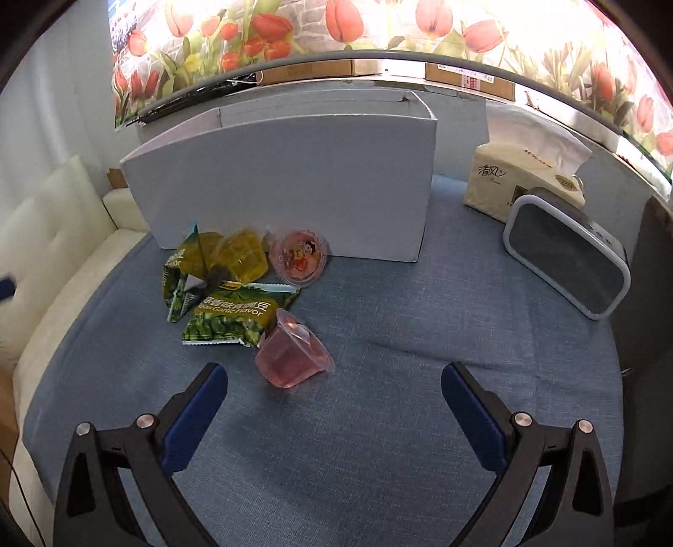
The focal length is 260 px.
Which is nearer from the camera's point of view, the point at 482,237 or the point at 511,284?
the point at 511,284

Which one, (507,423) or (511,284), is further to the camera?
(511,284)

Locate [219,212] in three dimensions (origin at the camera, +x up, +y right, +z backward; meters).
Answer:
(0.069, -0.098, -0.204)

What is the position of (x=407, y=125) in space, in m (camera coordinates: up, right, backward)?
(0.099, 0.046, -0.128)

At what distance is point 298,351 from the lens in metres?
0.138

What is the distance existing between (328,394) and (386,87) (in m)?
0.454

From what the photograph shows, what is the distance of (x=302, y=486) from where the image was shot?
0.110 metres

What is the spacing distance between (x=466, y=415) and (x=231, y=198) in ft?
0.701

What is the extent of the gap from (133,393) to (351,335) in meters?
0.175

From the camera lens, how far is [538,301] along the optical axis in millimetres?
172

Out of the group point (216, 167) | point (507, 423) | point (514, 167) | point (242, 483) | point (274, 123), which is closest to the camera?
point (507, 423)

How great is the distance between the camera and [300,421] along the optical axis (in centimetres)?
13.5

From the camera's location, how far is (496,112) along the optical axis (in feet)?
0.585

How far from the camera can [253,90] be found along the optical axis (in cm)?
40.5

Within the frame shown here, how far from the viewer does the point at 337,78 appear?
35.3 centimetres

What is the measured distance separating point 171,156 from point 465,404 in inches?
10.03

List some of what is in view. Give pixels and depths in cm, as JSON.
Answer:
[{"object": "cartoon lid", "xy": [300, 260], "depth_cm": 19.2}, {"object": "tissue pack", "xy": [522, 185], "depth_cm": 19.7}, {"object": "yellow jelly cup", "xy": [244, 259], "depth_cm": 19.9}, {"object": "white box", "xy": [286, 185], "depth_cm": 17.6}, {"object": "blue bench", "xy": [421, 379], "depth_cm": 14.6}]

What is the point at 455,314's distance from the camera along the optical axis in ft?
0.572
